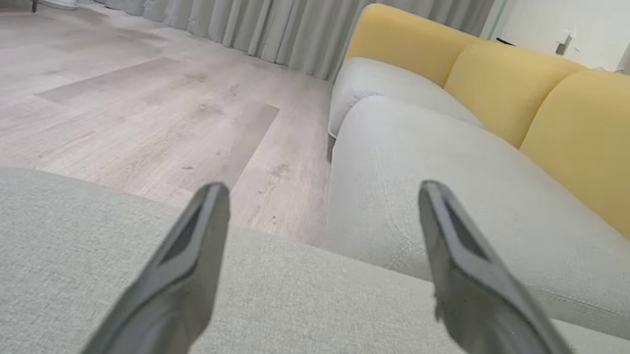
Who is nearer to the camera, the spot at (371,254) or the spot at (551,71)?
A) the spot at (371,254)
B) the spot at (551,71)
A
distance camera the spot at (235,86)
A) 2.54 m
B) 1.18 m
A
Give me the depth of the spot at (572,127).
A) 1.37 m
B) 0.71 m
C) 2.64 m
A
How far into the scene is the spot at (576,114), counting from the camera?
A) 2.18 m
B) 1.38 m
B
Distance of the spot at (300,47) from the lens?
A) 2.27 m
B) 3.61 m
B
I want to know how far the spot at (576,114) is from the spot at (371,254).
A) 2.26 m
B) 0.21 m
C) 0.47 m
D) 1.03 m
D
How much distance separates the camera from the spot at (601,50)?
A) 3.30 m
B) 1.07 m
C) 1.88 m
C
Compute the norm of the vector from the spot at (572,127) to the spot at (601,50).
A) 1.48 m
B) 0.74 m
B
